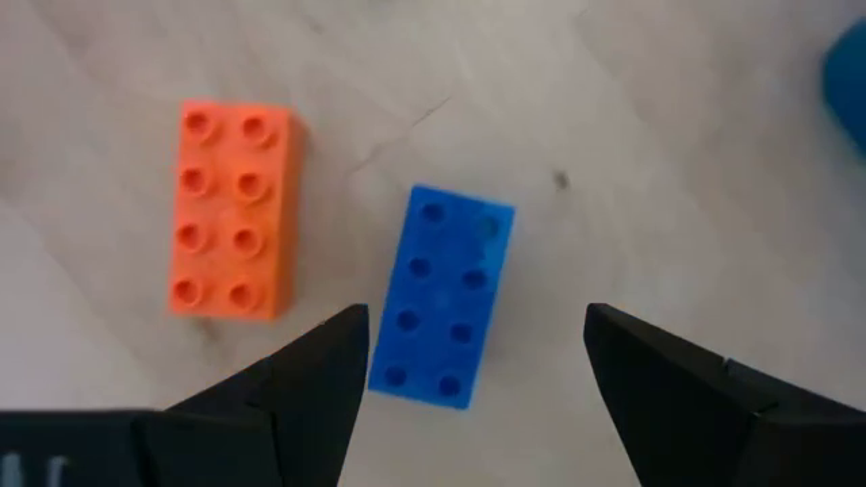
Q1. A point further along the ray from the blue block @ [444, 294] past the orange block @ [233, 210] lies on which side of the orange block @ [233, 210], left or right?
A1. left

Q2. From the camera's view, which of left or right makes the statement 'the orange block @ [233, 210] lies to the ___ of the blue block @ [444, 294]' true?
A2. left

